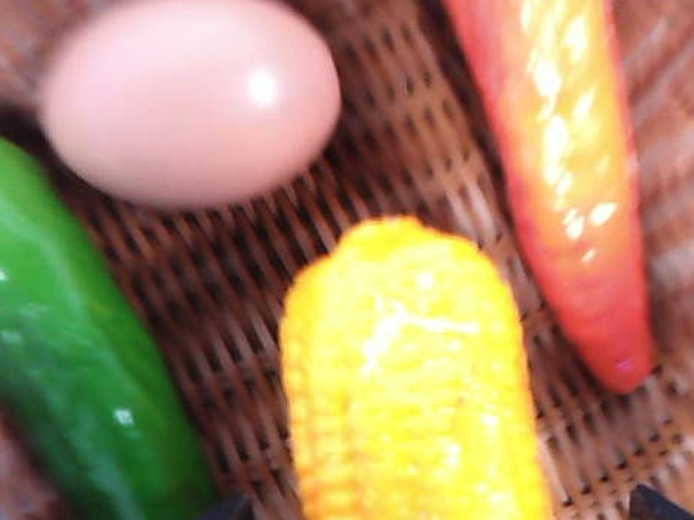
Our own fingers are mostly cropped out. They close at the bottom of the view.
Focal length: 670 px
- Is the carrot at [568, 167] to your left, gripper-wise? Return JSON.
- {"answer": false}
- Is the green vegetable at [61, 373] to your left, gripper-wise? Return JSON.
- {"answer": true}
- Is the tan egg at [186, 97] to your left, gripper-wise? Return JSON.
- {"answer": true}
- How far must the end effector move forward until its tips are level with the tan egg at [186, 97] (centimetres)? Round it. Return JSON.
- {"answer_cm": 4}
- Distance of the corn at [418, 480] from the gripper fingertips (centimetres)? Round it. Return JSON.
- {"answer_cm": 1}
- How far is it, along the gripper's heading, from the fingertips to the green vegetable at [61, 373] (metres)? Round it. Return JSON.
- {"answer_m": 0.02}
